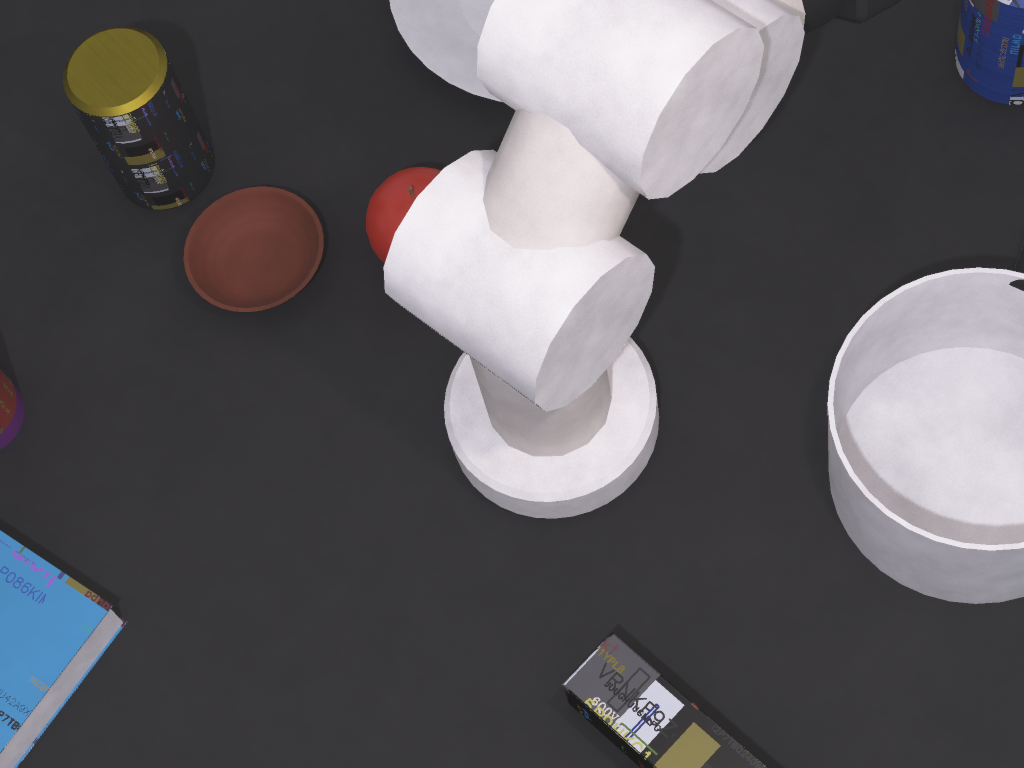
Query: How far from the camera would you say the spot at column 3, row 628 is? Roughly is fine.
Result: 47 inches
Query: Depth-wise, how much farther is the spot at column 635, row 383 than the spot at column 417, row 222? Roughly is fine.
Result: 6 inches
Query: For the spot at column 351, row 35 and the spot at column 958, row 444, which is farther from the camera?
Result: the spot at column 351, row 35
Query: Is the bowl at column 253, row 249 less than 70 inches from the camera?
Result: yes
